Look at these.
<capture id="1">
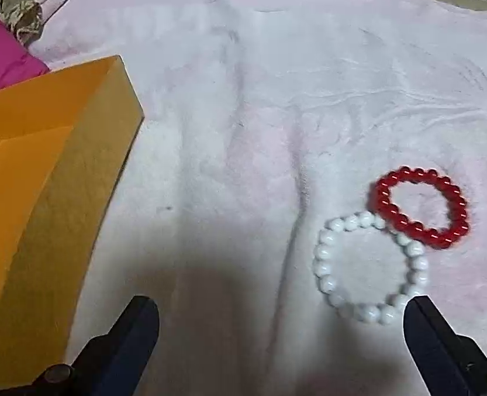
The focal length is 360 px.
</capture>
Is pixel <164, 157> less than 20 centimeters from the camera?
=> No
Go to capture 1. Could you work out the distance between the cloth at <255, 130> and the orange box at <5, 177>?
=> I get 24.3 centimeters.
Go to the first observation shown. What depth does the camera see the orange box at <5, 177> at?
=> 29.1 centimeters from the camera.
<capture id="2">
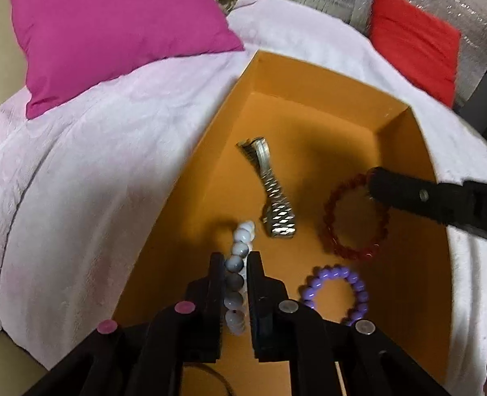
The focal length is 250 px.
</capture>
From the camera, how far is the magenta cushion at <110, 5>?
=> It's roughly 23.6 centimeters from the lens.
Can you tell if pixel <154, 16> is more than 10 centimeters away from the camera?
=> Yes
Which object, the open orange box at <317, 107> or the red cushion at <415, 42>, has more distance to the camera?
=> That's the red cushion.
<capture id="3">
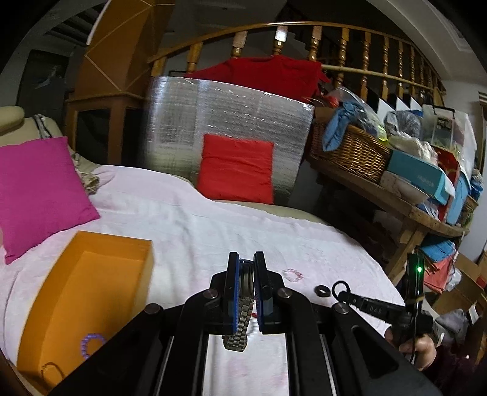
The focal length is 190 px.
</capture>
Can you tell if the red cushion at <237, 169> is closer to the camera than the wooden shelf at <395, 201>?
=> No
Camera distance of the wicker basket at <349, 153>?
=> Depth: 72.1 centimeters.
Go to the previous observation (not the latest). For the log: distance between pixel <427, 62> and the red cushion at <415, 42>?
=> Estimated: 8.2 centimeters.
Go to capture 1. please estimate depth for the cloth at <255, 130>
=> I'd say 26.6 centimeters.
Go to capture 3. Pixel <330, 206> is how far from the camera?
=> It's 120.3 centimeters away.
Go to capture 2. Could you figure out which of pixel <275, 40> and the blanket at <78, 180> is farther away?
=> Pixel <275, 40>, by depth.
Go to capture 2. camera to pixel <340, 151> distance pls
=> The camera is 25.5 centimeters from pixel <340, 151>.
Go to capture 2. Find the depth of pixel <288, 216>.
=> Its depth is about 18.9 centimeters.
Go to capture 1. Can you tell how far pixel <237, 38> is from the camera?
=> Depth: 39.6 centimeters.
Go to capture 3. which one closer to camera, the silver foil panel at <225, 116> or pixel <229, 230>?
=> Pixel <229, 230> is nearer.
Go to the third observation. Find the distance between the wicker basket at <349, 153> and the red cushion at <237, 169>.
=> Around 56.5 centimeters, point to point.
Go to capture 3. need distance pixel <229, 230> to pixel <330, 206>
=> It's about 91.1 centimeters.
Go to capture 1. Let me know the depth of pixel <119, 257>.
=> Around 21.5 centimeters.
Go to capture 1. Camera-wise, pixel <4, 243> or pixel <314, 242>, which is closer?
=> pixel <314, 242>
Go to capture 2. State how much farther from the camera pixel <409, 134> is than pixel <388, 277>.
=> Looks like 5.6 centimeters.
